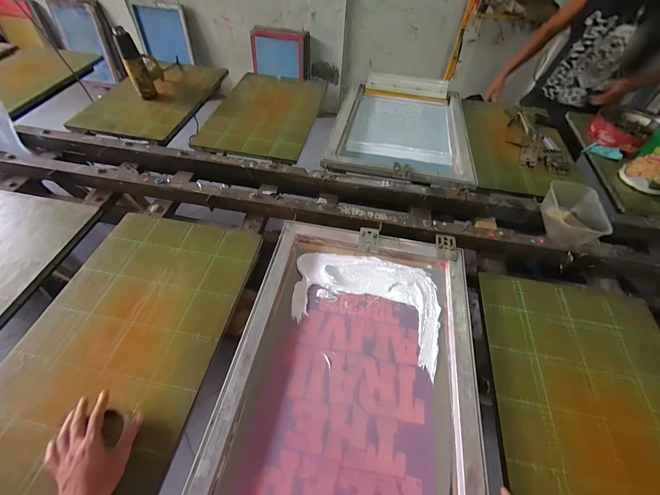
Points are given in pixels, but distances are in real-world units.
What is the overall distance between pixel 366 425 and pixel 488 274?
470 millimetres

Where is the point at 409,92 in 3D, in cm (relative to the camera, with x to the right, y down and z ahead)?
(34.8, -67.6, 123.9)

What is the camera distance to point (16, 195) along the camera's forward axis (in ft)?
2.75

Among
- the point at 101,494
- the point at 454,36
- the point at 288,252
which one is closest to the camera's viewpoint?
the point at 101,494

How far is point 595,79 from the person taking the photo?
120.7cm

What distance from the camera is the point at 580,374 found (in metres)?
0.59

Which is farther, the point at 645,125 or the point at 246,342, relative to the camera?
the point at 645,125

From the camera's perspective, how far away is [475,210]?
0.85 metres

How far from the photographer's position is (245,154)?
39.38 inches

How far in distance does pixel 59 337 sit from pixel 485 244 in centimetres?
104.9

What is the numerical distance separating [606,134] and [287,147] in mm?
1170

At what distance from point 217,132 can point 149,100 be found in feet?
1.34

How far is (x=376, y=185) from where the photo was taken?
2.810 ft

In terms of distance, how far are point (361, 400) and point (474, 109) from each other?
47.12 inches

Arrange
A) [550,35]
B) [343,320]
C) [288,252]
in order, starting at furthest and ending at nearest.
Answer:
[550,35] → [288,252] → [343,320]

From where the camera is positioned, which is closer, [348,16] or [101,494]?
[101,494]

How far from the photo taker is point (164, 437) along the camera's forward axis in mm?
497

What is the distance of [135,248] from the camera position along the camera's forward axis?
745 millimetres

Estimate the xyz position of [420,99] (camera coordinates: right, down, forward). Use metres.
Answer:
(0.388, -0.638, 1.224)

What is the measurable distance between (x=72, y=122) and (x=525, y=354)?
1.58 metres

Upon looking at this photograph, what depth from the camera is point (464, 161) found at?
936 mm

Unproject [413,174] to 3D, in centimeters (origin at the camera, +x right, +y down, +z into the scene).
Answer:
(24.9, -21.7, 84.7)
